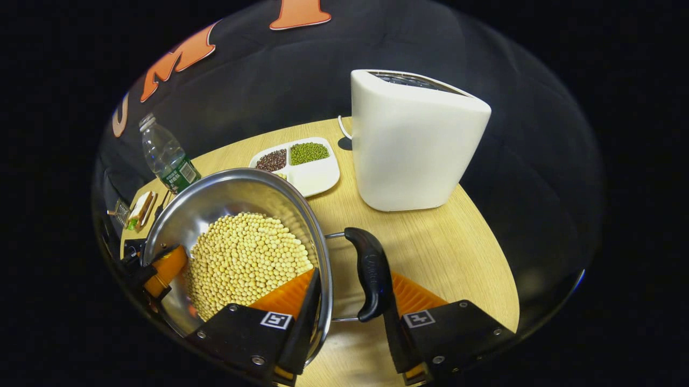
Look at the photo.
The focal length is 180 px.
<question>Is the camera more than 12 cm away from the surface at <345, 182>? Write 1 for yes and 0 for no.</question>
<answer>1</answer>
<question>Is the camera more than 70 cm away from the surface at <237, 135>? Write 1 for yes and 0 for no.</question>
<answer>0</answer>
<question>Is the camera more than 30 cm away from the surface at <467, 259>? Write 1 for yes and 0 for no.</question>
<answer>0</answer>
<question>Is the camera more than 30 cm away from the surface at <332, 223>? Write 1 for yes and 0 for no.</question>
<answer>0</answer>
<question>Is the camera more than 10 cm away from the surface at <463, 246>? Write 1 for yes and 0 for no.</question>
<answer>1</answer>
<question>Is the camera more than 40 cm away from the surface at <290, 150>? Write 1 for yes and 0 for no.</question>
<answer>0</answer>
